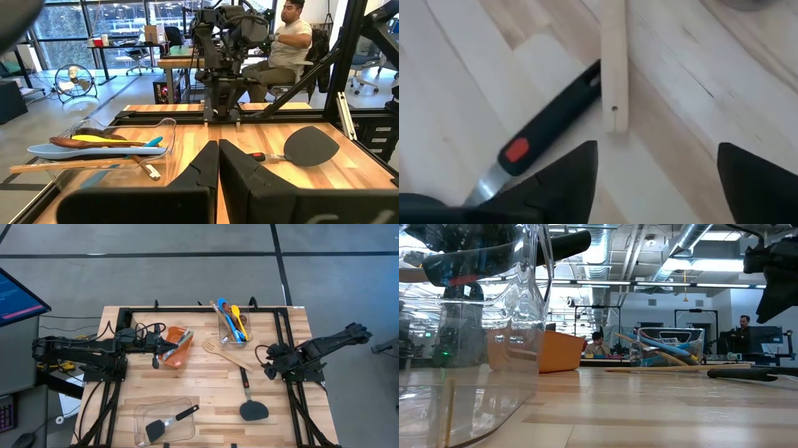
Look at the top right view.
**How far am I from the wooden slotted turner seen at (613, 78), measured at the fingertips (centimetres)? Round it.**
12 centimeters

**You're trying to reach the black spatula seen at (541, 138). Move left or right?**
left

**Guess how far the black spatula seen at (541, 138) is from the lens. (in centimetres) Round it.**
22 centimeters

